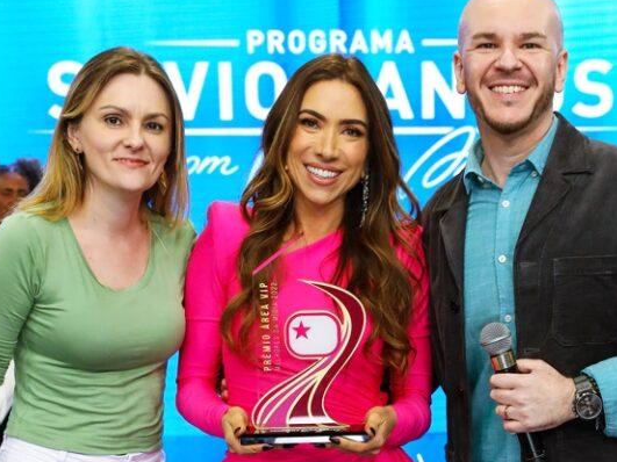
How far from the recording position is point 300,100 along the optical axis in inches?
91.7

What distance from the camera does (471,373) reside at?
2189mm

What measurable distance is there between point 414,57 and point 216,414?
12.4 feet

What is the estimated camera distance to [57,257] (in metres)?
2.21

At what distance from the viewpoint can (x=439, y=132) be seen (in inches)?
221

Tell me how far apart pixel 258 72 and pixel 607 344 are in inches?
150

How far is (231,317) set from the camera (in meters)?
2.27

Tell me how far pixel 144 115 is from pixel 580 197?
1011 millimetres

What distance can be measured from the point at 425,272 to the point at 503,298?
0.28 metres

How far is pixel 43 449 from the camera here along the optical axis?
2.17 meters

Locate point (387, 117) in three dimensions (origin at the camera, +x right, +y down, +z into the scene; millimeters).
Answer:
(192, -276, 2357)

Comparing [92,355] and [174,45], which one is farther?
[174,45]

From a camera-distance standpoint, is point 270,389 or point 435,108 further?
point 435,108

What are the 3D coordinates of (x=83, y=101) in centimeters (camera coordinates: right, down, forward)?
(-52, -30, 228)

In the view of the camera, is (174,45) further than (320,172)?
Yes

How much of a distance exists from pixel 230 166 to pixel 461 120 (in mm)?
1373

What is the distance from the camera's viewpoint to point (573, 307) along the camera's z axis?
6.72 feet

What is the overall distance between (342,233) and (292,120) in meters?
0.31

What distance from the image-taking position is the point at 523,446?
203 centimetres

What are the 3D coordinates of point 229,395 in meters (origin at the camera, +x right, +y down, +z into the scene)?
(-0.19, 0.39, 2.33)

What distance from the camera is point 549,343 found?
206 cm
